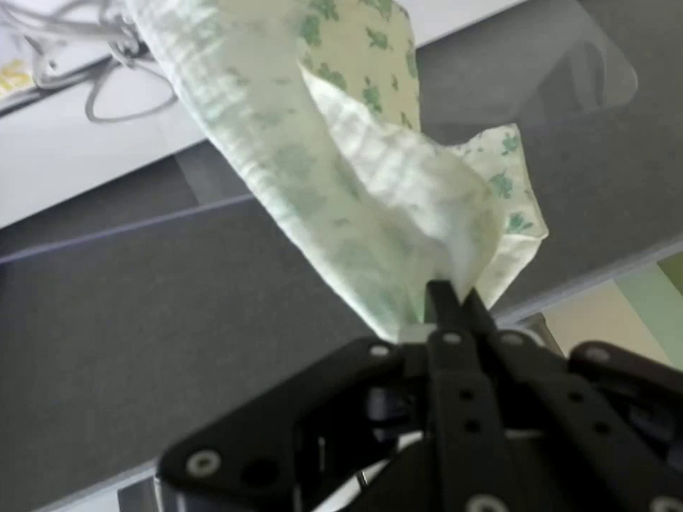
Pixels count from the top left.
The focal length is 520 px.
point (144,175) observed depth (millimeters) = 797
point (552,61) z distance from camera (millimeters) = 713
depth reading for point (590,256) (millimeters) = 570
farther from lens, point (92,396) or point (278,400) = point (92,396)
